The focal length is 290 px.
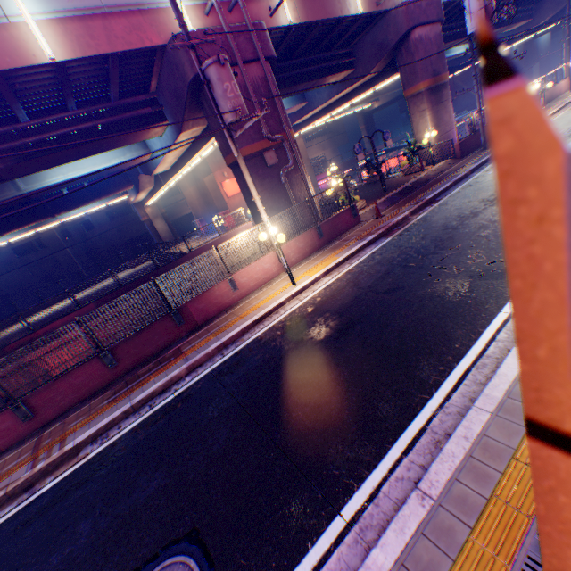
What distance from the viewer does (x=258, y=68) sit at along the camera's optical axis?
11.9m

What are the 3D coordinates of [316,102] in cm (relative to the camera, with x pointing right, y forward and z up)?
(256, 2375, 1525)

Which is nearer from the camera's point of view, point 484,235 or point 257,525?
point 257,525

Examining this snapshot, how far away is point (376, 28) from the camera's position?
17.6m

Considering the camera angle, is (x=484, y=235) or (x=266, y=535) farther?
(x=484, y=235)

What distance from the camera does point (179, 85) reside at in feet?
37.4

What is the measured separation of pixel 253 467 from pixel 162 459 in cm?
213

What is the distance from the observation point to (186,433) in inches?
233

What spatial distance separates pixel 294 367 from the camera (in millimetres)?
6445

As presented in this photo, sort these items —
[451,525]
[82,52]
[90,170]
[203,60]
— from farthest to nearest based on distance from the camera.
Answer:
[90,170] → [203,60] → [82,52] → [451,525]

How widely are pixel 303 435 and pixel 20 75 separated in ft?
44.9

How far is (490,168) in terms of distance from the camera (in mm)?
14625

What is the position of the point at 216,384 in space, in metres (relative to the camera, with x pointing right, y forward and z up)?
(-1.70, 7.02, -2.45)

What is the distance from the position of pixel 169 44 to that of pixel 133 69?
7.30 feet

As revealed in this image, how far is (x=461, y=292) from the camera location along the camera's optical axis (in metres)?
6.51

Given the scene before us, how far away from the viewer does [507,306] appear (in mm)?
5559

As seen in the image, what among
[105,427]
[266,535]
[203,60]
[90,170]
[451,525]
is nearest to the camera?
[451,525]

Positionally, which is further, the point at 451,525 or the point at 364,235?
the point at 364,235

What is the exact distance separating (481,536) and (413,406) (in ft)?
5.91

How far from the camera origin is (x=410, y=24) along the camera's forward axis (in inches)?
650

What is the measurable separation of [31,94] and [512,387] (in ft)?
52.8

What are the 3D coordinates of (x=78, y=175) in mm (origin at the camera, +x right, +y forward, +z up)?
(-12079, 16625, 6416)

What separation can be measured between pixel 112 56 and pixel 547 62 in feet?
239
